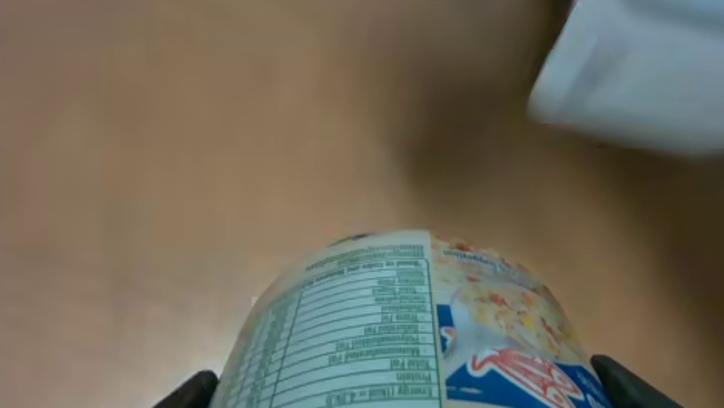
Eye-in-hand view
Question: Which is nearer to us in this shot, the spot at pixel x=471, y=356 or the spot at pixel x=607, y=124?
Answer: the spot at pixel x=471, y=356

Question: Could you tell me how far apart the spot at pixel x=721, y=257 and the spot at pixel x=607, y=124 really are in m?
Answer: 0.085 metres

Question: please estimate depth for the spot at pixel x=192, y=346
In m, please.
Answer: 0.221 metres

